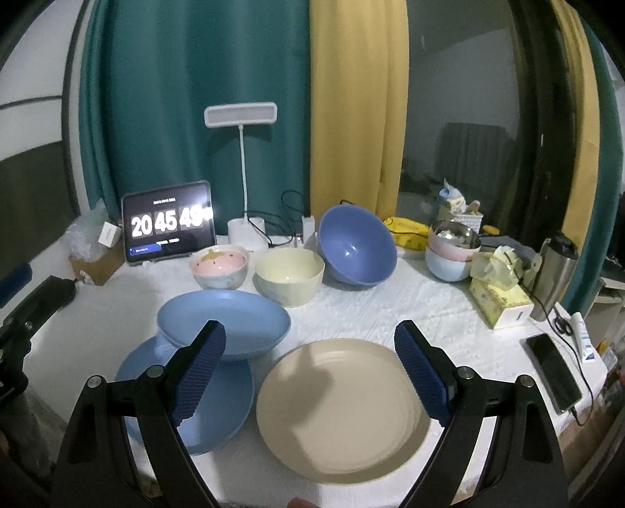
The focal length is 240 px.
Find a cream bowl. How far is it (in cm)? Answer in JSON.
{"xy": [302, 272], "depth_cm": 45.7}
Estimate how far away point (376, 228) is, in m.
0.48
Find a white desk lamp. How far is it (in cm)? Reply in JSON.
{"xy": [244, 235], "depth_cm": 55.9}
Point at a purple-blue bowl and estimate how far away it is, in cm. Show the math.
Location: (356, 245)
Edges: (339, 205), (373, 286)
Size in pixels = √((373 − 339)² + (286 − 205)²) = 88 px
True size ≈ 16.7 cm
Depth = focal length × true size / size in pixels = 240 × 16.7 / 88 = 45.5 cm
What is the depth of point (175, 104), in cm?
46.3
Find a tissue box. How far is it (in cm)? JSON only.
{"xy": [508, 307], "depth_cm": 28.5}
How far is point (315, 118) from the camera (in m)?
0.48
